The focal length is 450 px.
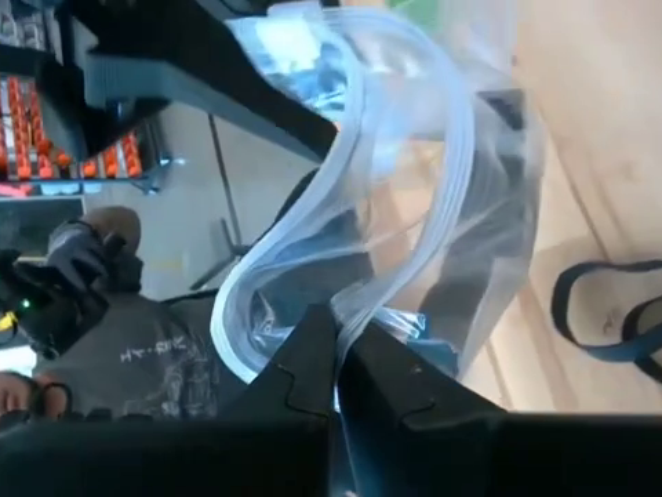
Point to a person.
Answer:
(105, 332)

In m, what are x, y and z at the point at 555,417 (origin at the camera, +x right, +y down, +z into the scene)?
(0.018, 0.014, 0.039)

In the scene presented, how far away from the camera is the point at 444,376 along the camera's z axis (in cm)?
7.2

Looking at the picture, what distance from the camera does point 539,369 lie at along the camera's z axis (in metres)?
0.298

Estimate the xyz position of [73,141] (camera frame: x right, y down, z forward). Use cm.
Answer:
(-9.5, -3.9, 15.7)

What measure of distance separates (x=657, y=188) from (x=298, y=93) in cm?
20.3

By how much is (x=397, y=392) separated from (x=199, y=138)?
3.052 m

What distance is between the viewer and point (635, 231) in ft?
0.811

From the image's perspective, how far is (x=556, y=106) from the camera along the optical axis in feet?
0.891

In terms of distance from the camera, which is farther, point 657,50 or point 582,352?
point 582,352

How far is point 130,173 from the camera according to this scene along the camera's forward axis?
3406mm

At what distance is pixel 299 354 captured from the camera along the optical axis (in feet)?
0.253

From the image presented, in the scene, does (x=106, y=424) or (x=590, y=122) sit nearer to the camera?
(x=106, y=424)

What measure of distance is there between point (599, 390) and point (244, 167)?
2.279 meters

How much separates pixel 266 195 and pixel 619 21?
2.046 meters

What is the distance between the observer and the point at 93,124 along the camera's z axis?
156 mm

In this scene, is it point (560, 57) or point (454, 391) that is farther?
point (560, 57)

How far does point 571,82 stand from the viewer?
264 mm
